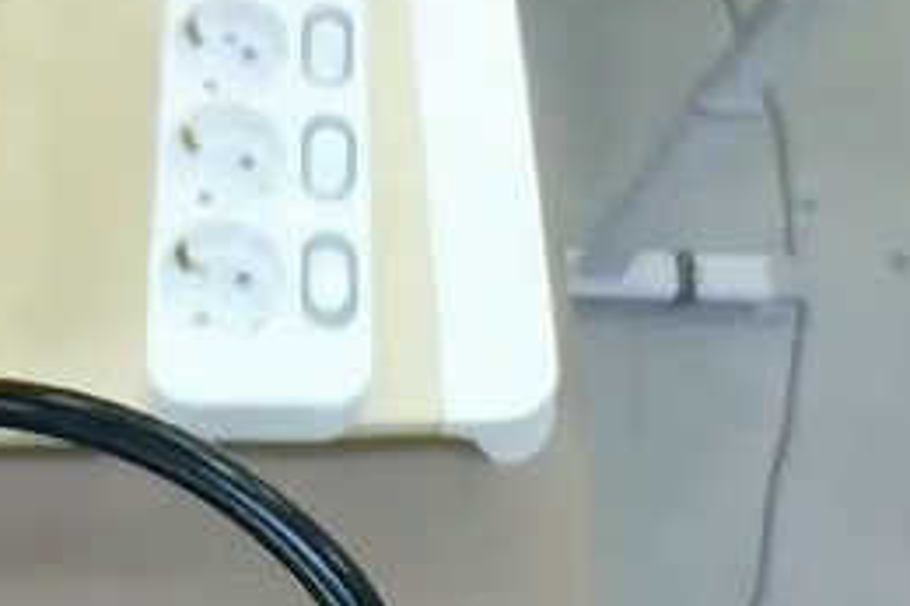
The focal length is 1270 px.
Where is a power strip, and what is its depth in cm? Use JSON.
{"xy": [257, 271], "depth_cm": 38.6}
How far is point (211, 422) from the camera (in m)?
0.393
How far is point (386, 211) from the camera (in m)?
0.436
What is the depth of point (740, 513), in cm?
140.5
